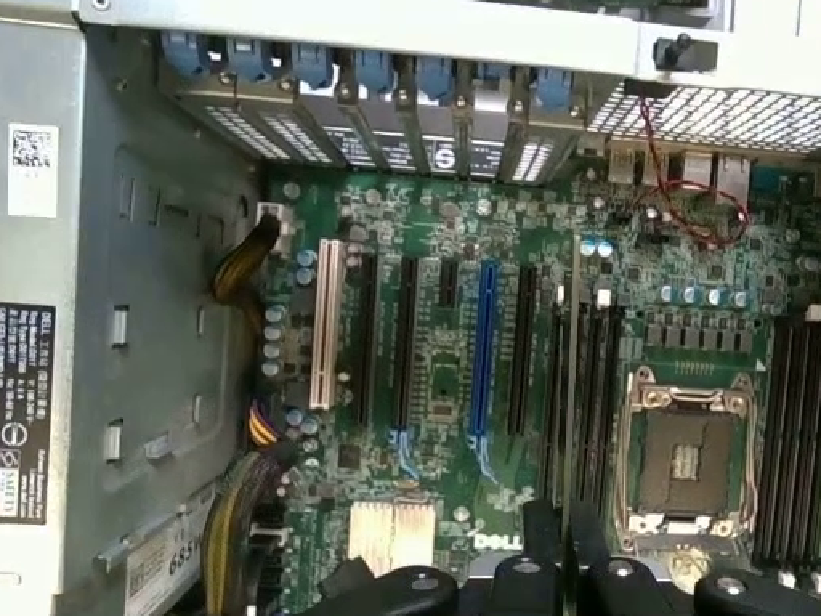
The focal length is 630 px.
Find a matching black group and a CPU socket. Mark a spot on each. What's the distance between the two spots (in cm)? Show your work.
Matching black group: pixel (796, 435), depth ≈ 35.3 cm
CPU socket: pixel (687, 457), depth ≈ 35.0 cm
Difference across the image ≈ 6.4 cm
Depth difference = 35.3 - 35.0 = 0.3 cm
Straight-line distance = √(difference across the image² + depth difference²) = √(6.4² + 0.3²) = 6.4 cm
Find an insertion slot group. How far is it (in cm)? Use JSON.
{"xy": [602, 406], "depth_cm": 34.3}
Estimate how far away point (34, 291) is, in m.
0.181
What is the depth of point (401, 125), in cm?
24.6
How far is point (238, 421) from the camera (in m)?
0.326
